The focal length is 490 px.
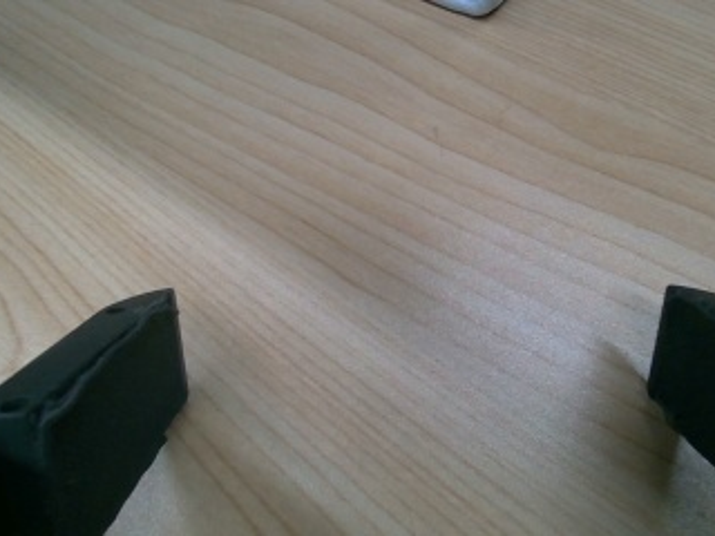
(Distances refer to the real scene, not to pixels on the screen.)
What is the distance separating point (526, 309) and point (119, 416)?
7.9 centimetres

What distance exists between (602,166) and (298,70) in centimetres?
8.6

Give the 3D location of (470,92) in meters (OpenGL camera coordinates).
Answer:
(0.031, 0.048, -0.133)

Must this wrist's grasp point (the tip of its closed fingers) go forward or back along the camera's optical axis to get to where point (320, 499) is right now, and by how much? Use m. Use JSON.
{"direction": "back", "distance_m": 0.024}

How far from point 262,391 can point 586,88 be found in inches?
4.60

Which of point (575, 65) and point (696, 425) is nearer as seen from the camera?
point (696, 425)

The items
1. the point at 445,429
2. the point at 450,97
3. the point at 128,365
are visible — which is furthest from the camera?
the point at 450,97

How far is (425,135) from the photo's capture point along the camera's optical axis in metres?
0.126

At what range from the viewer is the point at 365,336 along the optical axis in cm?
10.2

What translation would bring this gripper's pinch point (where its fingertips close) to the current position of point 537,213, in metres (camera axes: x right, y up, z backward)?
(0.031, 0.019, -0.002)

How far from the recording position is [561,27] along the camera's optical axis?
144 mm

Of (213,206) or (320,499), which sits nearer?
(320,499)

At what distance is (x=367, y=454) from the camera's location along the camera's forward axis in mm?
91

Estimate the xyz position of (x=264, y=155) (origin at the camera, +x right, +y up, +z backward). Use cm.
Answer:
(-2.4, 2.9, -12.5)

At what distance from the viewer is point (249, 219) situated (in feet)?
0.379

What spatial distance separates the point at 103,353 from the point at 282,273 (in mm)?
50

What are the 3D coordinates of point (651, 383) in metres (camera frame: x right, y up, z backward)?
(0.057, -0.022, -0.092)

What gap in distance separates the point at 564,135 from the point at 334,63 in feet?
0.219

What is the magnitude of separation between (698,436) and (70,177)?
0.466 feet

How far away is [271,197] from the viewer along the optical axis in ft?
0.389

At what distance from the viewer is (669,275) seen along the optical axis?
106 millimetres

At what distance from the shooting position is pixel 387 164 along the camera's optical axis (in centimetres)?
12.2

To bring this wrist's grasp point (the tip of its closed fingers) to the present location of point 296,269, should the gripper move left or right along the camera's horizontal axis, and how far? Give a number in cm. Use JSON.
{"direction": "left", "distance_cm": 2.6}

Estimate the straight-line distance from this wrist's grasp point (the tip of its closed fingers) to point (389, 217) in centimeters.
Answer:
1.9

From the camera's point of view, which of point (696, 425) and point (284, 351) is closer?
point (696, 425)

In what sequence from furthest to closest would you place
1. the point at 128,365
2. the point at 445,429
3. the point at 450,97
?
the point at 450,97, the point at 445,429, the point at 128,365

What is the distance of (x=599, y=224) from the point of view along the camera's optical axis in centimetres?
11.2
